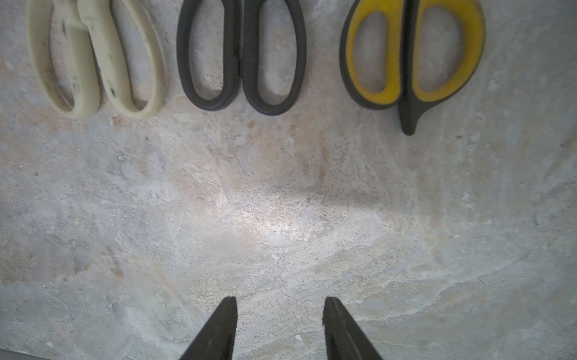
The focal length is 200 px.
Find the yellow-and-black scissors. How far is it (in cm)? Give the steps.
Position in the image: (403, 13)
Edges: (340, 67), (476, 67)
Size in the image = 476 − 340 = 136 px
Actual size ≈ 6.8 cm
Depth = focal length × actual size ÷ size in the image = 200 × 6.8 ÷ 136 = 10.0 cm
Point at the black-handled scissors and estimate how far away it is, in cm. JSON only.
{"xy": [239, 66], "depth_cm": 11.4}
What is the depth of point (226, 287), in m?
0.17
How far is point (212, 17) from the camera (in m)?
0.12
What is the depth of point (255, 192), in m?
0.14
